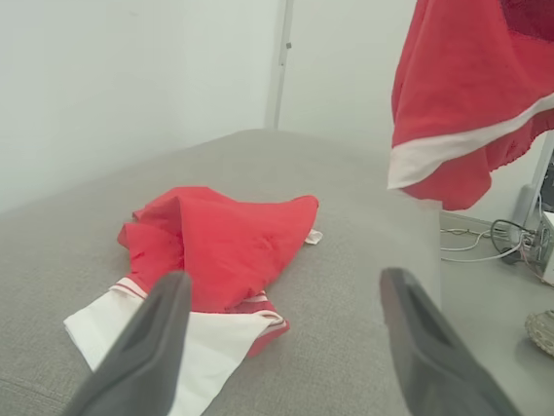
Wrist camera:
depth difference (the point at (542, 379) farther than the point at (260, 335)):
58.4 centimeters
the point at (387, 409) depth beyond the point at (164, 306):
24.9 centimeters
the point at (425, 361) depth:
8.1 centimeters
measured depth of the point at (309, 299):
43.9 centimeters
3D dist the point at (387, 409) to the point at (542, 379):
77.3 centimeters
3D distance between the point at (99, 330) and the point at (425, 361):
33.4 centimeters
